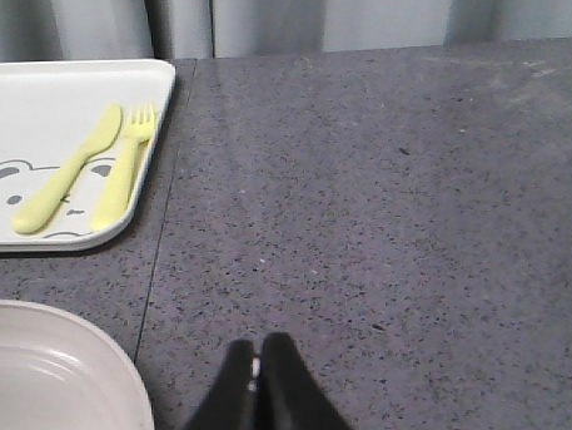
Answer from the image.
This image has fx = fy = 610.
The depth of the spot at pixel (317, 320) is 327 millimetres.
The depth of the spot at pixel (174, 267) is 363 millimetres.
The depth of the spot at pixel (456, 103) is 520 millimetres.
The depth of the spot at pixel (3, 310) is 303 millimetres.
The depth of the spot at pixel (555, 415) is 279 millimetres.
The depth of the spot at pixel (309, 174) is 439 millimetres.
